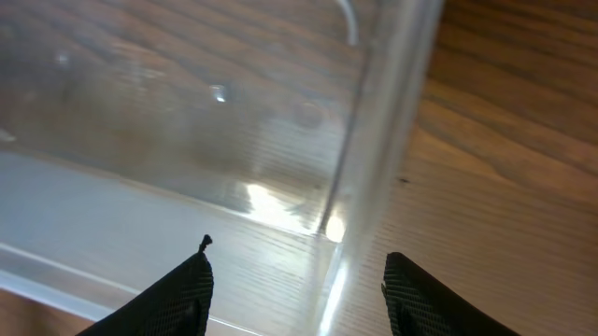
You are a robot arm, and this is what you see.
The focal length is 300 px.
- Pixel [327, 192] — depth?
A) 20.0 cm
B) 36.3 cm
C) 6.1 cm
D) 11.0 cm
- A
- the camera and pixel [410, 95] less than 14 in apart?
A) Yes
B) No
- A
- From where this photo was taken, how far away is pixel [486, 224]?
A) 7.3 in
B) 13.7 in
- A
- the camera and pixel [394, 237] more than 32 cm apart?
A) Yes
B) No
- B
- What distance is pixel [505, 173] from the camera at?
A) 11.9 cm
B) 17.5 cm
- B
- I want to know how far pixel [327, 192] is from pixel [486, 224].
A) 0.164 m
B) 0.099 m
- B
